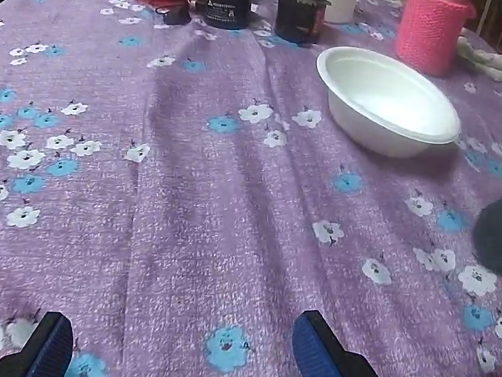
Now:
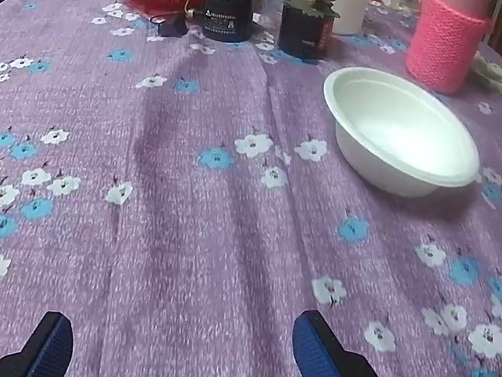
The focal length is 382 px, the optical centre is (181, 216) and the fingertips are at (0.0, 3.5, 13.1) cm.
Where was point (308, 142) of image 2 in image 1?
[304, 112]
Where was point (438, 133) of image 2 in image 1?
[423, 103]
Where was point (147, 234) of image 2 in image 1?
[164, 184]
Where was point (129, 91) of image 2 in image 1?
[141, 70]
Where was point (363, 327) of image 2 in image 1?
[361, 262]
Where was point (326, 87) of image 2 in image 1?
[319, 63]
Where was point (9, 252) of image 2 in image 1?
[38, 204]
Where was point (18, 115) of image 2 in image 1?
[39, 92]
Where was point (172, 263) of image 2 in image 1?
[189, 208]
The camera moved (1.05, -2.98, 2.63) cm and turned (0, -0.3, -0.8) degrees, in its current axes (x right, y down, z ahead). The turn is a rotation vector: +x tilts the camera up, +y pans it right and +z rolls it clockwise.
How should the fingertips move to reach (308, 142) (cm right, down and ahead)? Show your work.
Same point in image 1: (304, 112)
Lens distortion: too large to triangulate
Depth: about 27.1 cm
Right of the camera: about 9.4 cm
Down from the camera: about -5.6 cm
From the fingertips = (right, down, depth) - fingertips = (9.4, -5.6, 27.1) - (0.0, 3.5, 13.1) = (9.4, -9.1, 14.0) cm
Would the fingertips close on that exact spot? no
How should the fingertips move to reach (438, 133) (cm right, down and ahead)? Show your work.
Same point in image 1: (423, 103)
Lens distortion: too large to triangulate
Depth: about 25.3 cm
Right of the camera: about 20.8 cm
Down from the camera: about -6.7 cm
From the fingertips = (right, down, depth) - fingertips = (20.8, -6.7, 25.3) - (0.0, 3.5, 13.1) = (20.8, -10.2, 12.2) cm
Would the fingertips close on that exact spot? no
